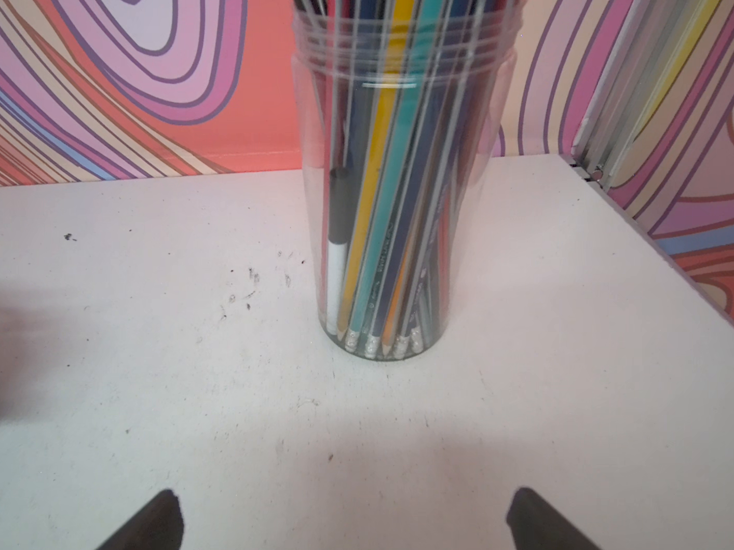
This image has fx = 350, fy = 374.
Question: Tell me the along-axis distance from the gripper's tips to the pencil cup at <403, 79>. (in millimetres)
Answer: 70 mm

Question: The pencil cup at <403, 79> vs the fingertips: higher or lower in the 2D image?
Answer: higher

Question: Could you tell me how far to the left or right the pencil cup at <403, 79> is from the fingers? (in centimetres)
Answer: 1.8 cm to the right

